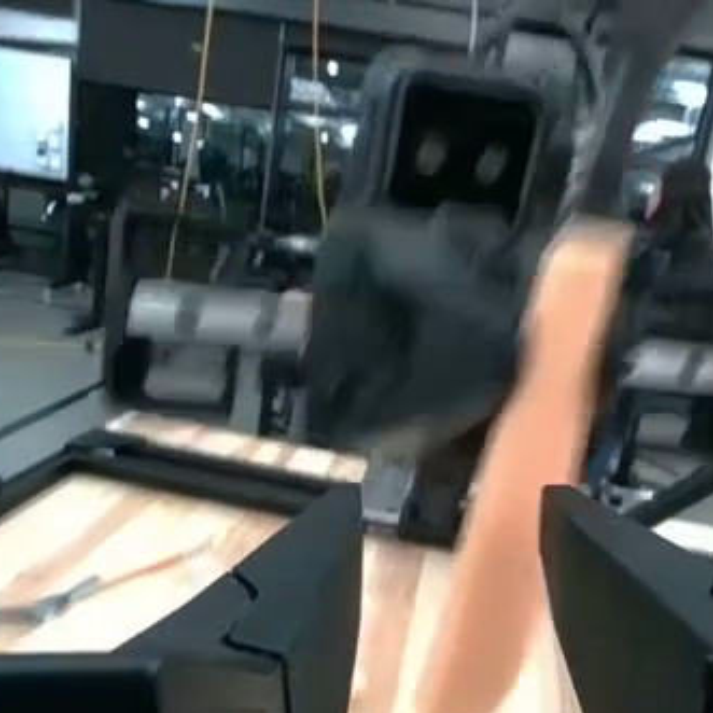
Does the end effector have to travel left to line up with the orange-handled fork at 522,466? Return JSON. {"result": false}
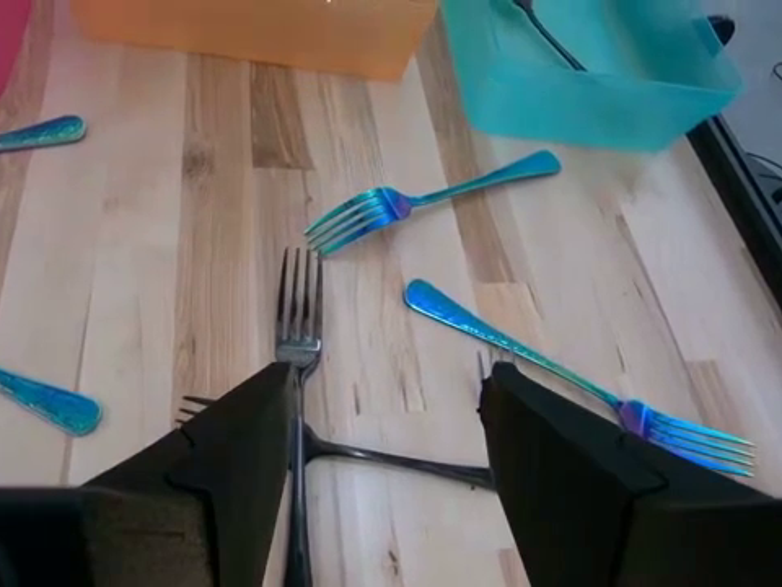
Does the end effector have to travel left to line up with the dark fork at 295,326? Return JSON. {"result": true}
